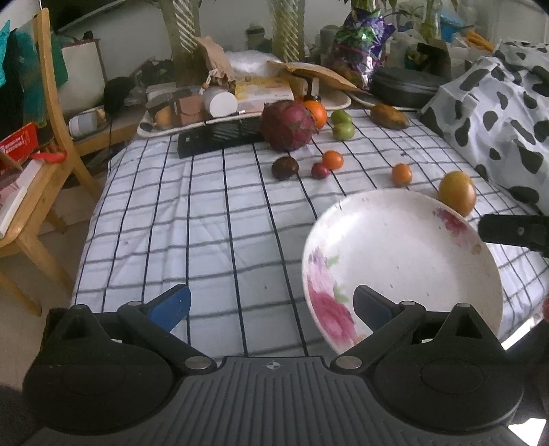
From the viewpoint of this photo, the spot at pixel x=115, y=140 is 69.3 cm away.
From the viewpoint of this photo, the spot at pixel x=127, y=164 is 36.4 cm away.
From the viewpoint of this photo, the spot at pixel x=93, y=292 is 21.7 cm away.
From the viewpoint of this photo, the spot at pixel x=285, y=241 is 25.5 cm away.
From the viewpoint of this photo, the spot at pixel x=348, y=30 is 42.6 cm away.
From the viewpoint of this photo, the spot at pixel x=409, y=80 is 40.0 cm away.
